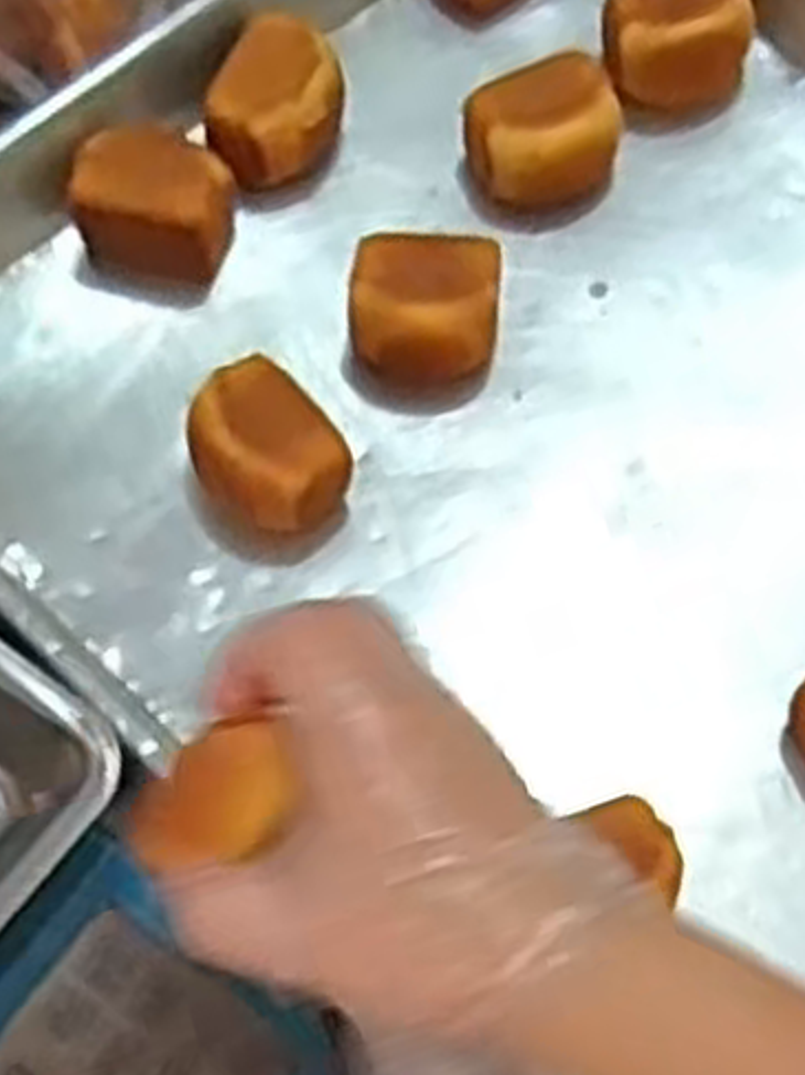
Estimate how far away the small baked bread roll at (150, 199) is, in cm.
63.0
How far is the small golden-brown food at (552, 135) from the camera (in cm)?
65.5
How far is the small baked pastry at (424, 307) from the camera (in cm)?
62.6
